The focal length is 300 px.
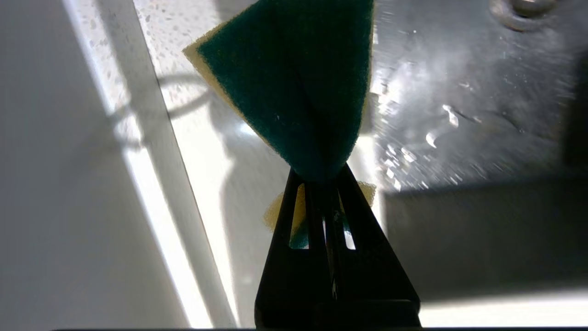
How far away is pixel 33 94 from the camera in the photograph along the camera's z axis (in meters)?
0.216

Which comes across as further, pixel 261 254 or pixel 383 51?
pixel 383 51

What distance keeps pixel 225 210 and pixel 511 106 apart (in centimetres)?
43.8

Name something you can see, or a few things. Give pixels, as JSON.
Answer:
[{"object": "sponge", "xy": [299, 87]}]

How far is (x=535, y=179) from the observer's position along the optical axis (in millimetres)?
455

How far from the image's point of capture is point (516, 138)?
44.8cm

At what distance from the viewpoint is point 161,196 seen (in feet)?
0.679

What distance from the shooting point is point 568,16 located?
1.281 feet

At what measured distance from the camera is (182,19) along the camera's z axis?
0.204 m

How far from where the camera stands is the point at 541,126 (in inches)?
17.34

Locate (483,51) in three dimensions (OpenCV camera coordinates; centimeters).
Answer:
(26.9, -17.0, 41.9)

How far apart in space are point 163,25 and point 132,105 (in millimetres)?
64

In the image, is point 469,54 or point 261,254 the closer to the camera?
point 261,254

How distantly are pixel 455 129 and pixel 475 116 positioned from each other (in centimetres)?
3.3

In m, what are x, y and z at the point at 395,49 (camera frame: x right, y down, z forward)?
(0.152, -0.183, 0.448)

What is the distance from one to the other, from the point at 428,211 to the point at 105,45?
16.25 inches

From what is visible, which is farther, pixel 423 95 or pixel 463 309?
pixel 423 95

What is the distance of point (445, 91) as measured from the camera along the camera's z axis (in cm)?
45.1
